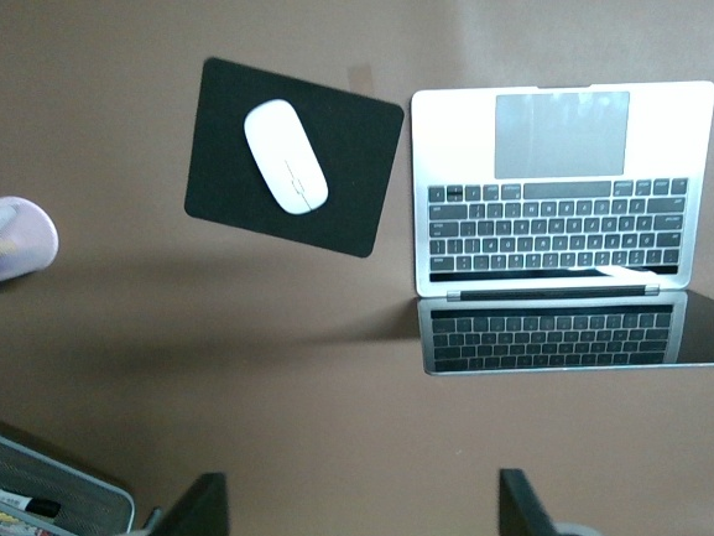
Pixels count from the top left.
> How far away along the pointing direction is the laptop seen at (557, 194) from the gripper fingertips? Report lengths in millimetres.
349 mm
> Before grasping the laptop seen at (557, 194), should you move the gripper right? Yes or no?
Yes
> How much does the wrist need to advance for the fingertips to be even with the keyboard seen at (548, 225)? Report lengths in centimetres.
35.4 cm
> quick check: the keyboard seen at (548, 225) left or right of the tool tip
Right
